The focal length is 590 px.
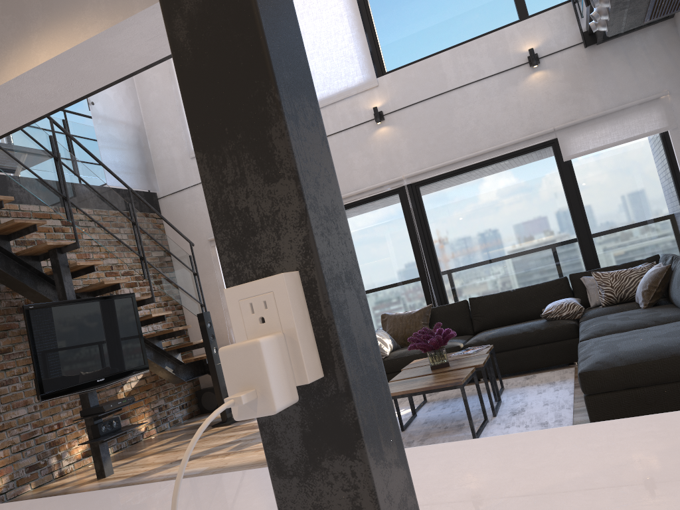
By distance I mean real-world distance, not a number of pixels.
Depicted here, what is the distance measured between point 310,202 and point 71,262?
6.36 meters

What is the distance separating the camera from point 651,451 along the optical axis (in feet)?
2.28

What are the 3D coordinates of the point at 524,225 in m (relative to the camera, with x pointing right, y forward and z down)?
(1.93, 6.15, -0.40)

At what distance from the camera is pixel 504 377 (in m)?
5.05

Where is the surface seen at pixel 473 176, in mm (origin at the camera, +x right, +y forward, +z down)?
(1432, 6334, -944)

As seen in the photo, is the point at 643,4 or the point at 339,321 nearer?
the point at 339,321

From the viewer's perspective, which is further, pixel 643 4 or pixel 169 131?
pixel 169 131

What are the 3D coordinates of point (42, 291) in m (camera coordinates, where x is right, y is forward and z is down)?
(-2.65, 5.26, 0.25)

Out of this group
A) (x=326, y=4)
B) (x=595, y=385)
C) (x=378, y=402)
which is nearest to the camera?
(x=378, y=402)

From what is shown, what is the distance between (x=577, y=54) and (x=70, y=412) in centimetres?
611

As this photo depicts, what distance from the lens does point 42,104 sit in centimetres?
282

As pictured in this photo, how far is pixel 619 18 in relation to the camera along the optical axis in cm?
425

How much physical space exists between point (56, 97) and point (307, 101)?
2632mm

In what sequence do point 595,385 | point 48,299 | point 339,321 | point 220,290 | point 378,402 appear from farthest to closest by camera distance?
point 220,290 > point 48,299 > point 595,385 > point 378,402 > point 339,321

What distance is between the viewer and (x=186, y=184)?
25.0 feet

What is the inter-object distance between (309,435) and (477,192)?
6.06 metres

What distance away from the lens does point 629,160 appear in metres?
5.77

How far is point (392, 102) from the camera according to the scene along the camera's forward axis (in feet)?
21.5

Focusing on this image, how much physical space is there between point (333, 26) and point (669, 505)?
272 inches

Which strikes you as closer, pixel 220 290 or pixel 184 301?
pixel 184 301

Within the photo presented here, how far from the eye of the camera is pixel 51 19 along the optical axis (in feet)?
7.93

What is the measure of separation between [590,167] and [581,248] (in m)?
0.81

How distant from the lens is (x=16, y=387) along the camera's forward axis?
5.31m
